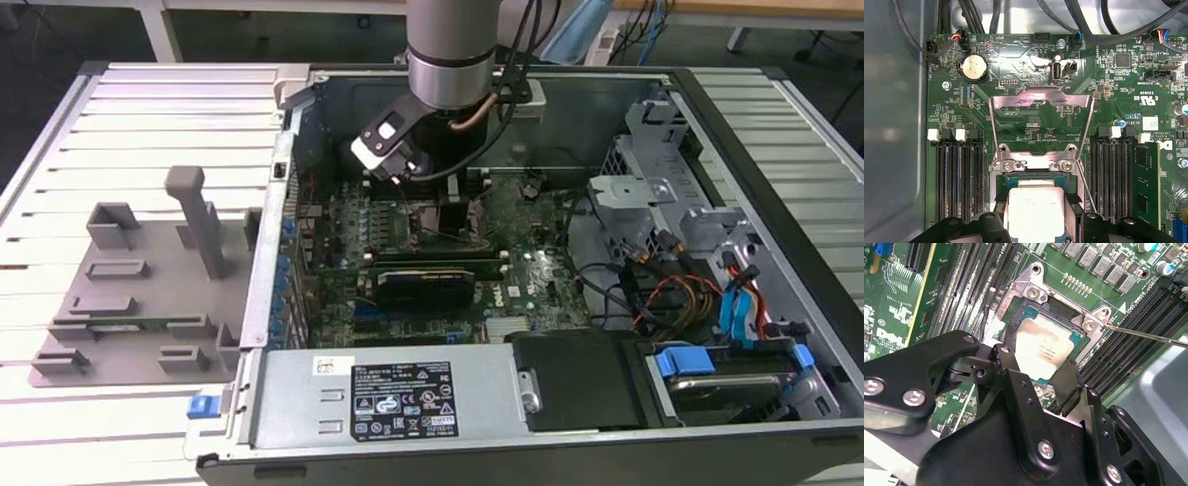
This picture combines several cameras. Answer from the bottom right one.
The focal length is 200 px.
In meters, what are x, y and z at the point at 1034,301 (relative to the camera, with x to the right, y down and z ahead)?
(0.007, -0.043, 0.137)

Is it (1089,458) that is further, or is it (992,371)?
(992,371)

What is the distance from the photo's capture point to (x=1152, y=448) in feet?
0.314

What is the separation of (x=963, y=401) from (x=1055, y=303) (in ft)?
0.409

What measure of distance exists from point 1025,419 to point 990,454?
0.016 m

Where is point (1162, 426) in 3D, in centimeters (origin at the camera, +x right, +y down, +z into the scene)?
(9.6, 4.4, 13.8)

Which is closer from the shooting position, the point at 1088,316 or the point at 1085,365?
the point at 1088,316

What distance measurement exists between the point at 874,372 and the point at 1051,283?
0.365 feet

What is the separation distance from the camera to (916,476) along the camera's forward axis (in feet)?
0.171

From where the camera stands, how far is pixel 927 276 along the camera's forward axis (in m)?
0.100

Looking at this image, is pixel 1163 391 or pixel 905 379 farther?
pixel 1163 391

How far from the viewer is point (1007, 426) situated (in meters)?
0.072

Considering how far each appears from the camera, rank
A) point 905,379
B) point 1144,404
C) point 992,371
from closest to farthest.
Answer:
point 905,379 → point 992,371 → point 1144,404

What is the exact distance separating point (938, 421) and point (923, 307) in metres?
0.133

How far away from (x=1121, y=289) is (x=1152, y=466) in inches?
4.01

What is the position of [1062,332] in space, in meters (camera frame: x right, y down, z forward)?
(0.027, -0.022, 0.144)

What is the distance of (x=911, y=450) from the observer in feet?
0.185

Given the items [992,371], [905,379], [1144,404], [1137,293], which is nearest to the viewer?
[905,379]

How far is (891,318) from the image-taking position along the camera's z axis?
148 mm

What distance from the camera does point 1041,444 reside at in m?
0.062

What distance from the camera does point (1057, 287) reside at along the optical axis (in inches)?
5.30

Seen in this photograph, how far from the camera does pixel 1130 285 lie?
12.7 cm

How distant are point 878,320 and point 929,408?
12.8 cm
